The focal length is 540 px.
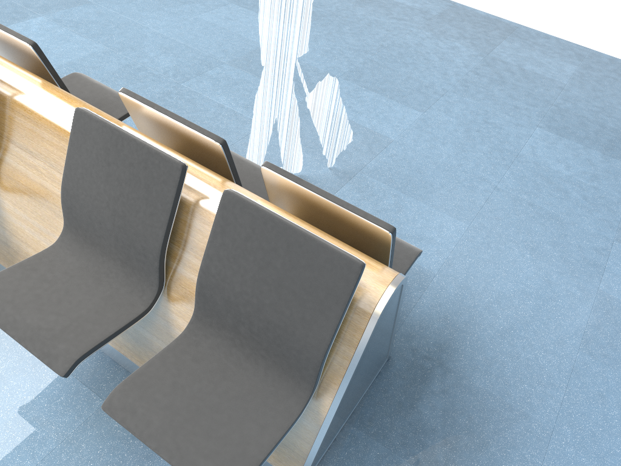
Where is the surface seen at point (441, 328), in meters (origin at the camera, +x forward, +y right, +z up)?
(2.50, 0.61, -0.44)

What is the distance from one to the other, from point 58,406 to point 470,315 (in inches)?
71.5

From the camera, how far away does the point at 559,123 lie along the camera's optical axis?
4159 mm

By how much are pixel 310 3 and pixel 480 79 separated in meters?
2.51

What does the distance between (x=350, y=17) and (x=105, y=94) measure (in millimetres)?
3089

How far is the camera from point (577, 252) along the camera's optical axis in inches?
120

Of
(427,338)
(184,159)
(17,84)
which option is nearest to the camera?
(184,159)

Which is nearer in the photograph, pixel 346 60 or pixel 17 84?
pixel 17 84

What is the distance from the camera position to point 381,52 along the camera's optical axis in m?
4.67

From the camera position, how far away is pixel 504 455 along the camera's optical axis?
2.08 m

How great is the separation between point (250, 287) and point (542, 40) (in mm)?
5008

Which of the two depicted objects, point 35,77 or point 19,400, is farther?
point 35,77

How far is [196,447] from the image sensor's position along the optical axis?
5.01 feet

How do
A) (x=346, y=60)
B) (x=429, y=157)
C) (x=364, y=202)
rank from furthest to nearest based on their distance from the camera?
(x=346, y=60), (x=429, y=157), (x=364, y=202)

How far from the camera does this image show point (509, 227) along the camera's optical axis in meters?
3.13

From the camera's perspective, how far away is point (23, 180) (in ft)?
7.05

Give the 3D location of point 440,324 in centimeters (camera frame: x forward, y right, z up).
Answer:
(252, 61, -43)

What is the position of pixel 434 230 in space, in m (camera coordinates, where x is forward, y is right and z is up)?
(3.01, 0.69, 0.01)

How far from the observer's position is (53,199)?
209 cm

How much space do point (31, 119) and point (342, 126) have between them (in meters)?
1.67

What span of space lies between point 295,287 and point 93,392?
1.01 meters

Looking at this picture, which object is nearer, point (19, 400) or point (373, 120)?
point (19, 400)

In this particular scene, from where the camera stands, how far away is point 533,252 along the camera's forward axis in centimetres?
299
